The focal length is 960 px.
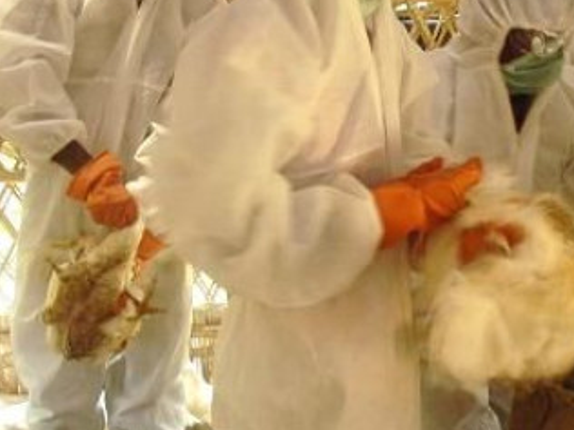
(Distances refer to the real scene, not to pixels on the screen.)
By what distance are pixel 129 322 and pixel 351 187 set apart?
2.89ft

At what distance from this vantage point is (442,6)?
140 inches

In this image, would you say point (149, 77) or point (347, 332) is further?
point (149, 77)

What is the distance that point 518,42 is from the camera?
201cm

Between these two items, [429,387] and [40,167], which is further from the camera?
[40,167]

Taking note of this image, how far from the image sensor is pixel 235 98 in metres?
1.44

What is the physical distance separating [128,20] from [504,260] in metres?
1.45

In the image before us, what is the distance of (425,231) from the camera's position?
1.61 metres

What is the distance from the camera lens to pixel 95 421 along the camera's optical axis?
108 inches

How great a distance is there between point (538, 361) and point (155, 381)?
4.80 feet

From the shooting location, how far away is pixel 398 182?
162 cm

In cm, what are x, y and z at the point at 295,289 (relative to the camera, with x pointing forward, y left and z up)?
(150, -1, -11)

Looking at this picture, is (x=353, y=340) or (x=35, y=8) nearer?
(x=353, y=340)

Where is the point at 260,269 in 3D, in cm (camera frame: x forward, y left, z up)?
(148, 4, -8)

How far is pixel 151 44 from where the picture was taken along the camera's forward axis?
2.61m

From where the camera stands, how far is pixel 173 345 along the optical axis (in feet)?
9.05

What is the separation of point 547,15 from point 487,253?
756 millimetres

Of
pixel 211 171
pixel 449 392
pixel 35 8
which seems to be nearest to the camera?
pixel 211 171

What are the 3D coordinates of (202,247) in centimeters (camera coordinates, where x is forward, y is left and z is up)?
(150, 13, -5)

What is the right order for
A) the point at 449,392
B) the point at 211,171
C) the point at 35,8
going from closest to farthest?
the point at 211,171 → the point at 449,392 → the point at 35,8

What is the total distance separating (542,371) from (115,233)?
1076 mm

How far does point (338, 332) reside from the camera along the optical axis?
1.62 metres

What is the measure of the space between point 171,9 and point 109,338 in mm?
924
